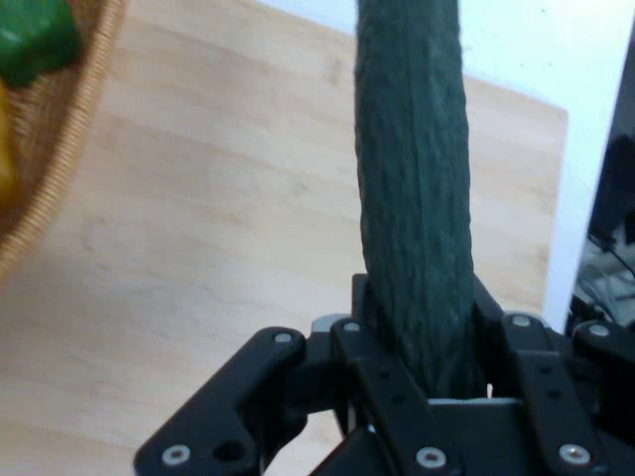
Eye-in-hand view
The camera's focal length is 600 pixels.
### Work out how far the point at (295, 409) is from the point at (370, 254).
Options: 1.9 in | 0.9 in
1.9 in

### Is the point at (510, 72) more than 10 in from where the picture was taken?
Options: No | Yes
Yes

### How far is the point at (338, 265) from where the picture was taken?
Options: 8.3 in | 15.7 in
15.7 in

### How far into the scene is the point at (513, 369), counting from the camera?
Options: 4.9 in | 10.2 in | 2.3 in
4.9 in

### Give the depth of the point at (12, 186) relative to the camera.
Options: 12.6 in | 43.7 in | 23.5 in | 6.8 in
12.6 in

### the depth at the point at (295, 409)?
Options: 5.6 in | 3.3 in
5.6 in

